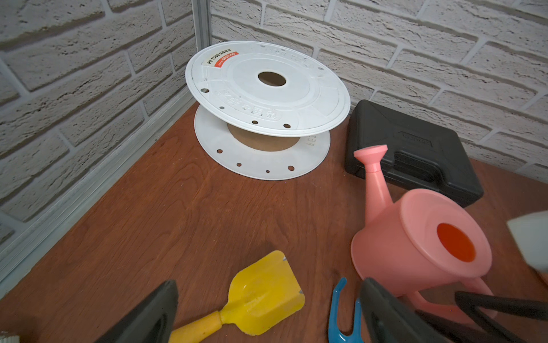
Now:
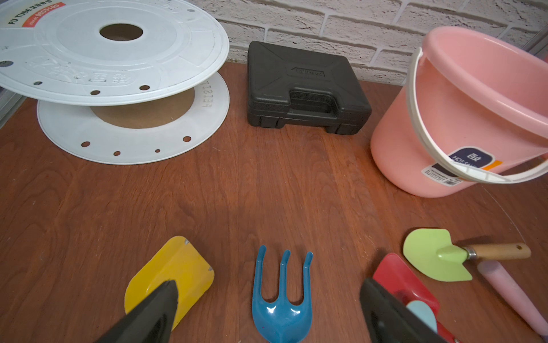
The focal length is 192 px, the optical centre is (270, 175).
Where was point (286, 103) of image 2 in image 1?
[391, 162]
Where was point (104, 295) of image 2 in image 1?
[214, 276]
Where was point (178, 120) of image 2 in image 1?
[286, 150]
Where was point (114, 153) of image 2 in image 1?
[237, 164]
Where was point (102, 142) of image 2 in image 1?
[230, 153]
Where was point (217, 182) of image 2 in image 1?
[311, 214]
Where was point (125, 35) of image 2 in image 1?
[272, 80]
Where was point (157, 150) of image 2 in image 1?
[268, 171]
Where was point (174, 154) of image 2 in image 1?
[279, 178]
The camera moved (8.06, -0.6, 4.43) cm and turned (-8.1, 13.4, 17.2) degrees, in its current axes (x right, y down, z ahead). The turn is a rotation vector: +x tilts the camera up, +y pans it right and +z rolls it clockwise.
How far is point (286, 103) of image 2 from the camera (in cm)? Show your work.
In image 1: (391, 162)
Lens distortion: small
Without the rotation = (391, 162) rotated by (8.1, -13.4, -17.2) degrees = (326, 111)
Parallax in x = 326 − 286 = 40 px
Pixels from centre = 326 − 270 = 56 px
Depth = (focal length × move right − pixels from centre × move ahead) / parallax = (192 × 8.06 − 56 × 4.43) / 40 = (1547.52 − 248.08) / 40 = 1299.44 / 40 = 32.5 cm
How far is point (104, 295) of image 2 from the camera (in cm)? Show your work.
In image 1: (214, 276)
Lens distortion: small, but non-square pixels can throw off triangulation
Estimated depth ≈ 20.4 cm
